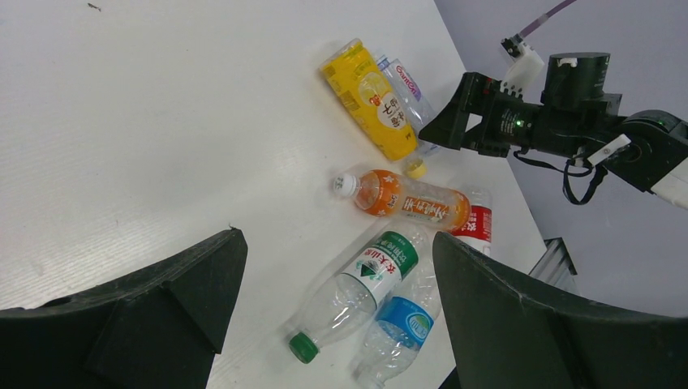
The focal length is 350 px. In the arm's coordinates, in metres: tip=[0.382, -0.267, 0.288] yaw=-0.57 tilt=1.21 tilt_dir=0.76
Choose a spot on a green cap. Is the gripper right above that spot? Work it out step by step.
Green cap: pixel (304, 348)
Spot straight below the gripper: (209, 267)
Offset right in the image ~ 0.098 m
Offset up in the image ~ -0.084 m
Image right, in the arm's axes = (cos(yaw), sin(yaw)) = (cos(-0.57), sin(-0.57)) = (0.842, -0.540)
Image up, in the arm's axes = (-sin(yaw), cos(yaw)) = (0.540, 0.842)
Move = offset right * image right + offset up * image up = 0.098 * (0.842, -0.540) + (-0.084) * (0.540, 0.842) = (0.037, -0.124) m
New position = tip + move = (0.382, -0.267) + (0.037, -0.124) = (0.419, -0.391) m
Length of the move = sqrt(0.037**2 + (-0.124)**2) = 0.129 m
Lined up (within 0.02 m)? 0.129 >= 0.02, so no
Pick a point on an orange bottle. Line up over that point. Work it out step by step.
Orange bottle: pixel (388, 194)
Spot straight below the gripper: (209, 267)
Offset right in the image ~ 0.198 m
Offset up in the image ~ 0.096 m
Image right, in the arm's axes = (cos(yaw), sin(yaw)) = (cos(-0.57), sin(-0.57)) = (0.842, -0.540)
Image up, in the arm's axes = (-sin(yaw), cos(yaw)) = (0.540, 0.842)
Move = offset right * image right + offset up * image up = 0.198 * (0.842, -0.540) + 0.096 * (0.540, 0.842) = (0.219, -0.026) m
New position = tip + move = (0.382, -0.267) + (0.219, -0.026) = (0.601, -0.293) m
Length of the move = sqrt(0.219**2 + (-0.026)**2) = 0.221 m
Lined up before moving (within 0.02 m)? 0.221 >= 0.02, so no
